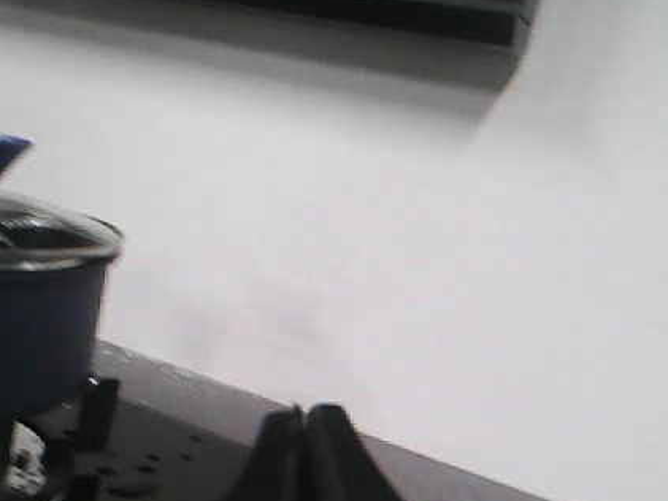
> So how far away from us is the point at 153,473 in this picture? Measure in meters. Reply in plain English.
Along the camera's viewing axis, the point at 153,473 is 0.472 m out.
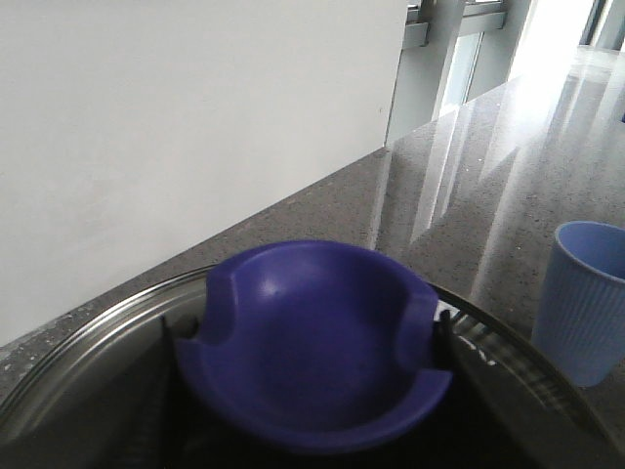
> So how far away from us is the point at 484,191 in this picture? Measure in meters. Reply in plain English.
Along the camera's viewing axis, the point at 484,191 is 0.679 m out.
